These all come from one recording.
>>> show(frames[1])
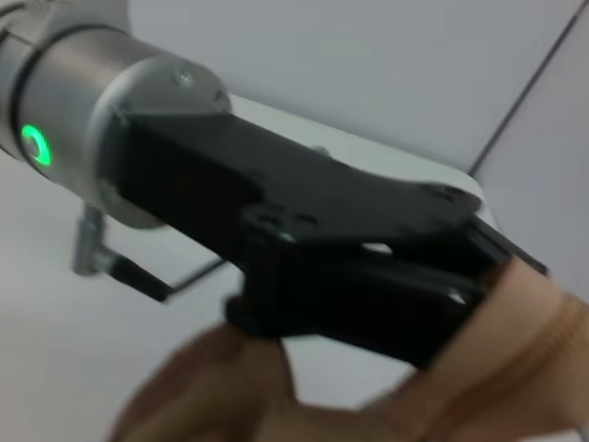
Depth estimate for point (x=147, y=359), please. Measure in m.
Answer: Approx. 0.488 meters.
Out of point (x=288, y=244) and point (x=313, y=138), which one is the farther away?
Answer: Point (x=313, y=138).
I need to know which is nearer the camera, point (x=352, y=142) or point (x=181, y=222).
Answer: Point (x=181, y=222).
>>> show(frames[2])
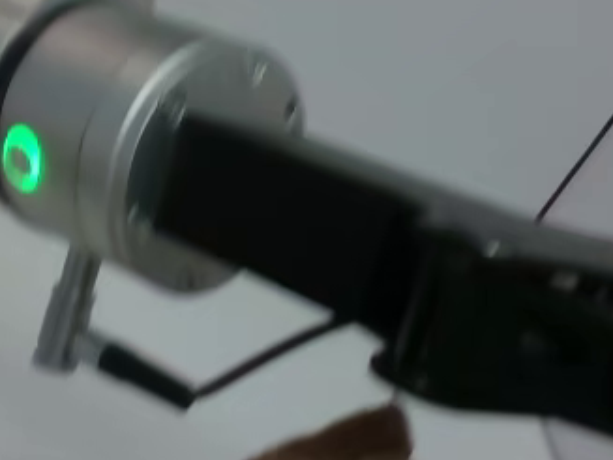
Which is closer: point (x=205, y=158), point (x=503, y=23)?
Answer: Point (x=205, y=158).
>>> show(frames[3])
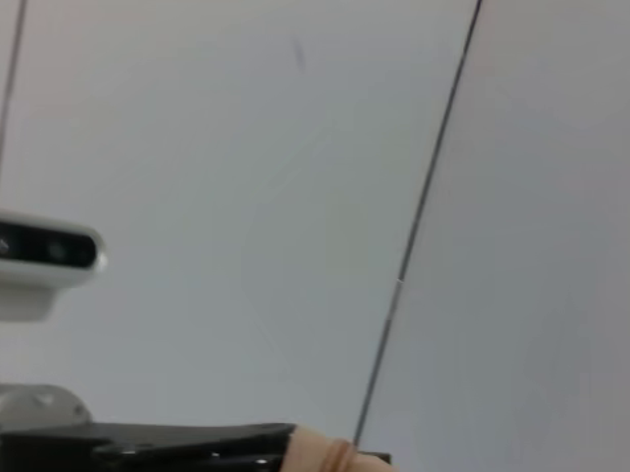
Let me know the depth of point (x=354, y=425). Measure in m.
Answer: Approx. 0.882 meters.
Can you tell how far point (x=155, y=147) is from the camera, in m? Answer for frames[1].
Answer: Approx. 0.212 meters.
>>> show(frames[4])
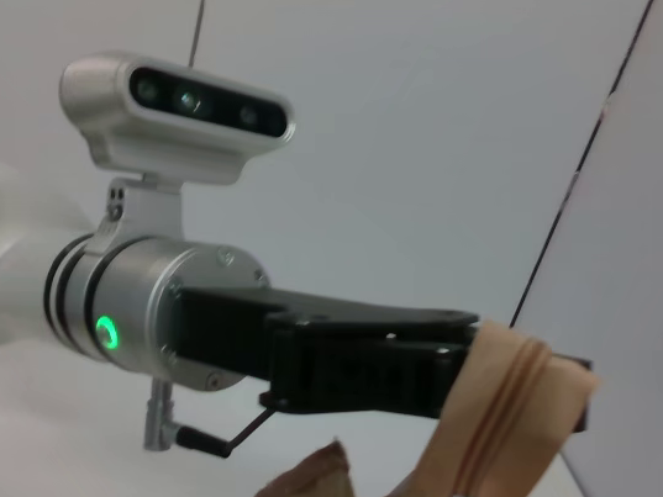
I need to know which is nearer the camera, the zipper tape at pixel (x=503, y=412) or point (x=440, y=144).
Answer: The zipper tape at pixel (x=503, y=412).
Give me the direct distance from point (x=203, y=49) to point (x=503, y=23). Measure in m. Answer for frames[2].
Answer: Approx. 0.531 meters.
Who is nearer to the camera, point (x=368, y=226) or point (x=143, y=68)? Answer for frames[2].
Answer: Point (x=368, y=226).
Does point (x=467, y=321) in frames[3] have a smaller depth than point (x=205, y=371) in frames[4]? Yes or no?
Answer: No.
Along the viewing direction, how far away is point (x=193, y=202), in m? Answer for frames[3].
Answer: Approx. 0.764 meters.
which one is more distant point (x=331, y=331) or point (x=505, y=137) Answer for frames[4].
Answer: Point (x=505, y=137).
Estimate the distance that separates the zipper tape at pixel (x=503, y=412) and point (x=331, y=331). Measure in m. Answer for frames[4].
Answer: Approx. 0.051 meters.
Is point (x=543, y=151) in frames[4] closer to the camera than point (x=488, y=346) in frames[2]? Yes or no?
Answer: No.
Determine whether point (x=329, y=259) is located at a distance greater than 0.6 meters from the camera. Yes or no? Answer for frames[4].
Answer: Yes.
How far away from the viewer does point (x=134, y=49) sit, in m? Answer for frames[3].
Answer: Approx. 0.713 meters.
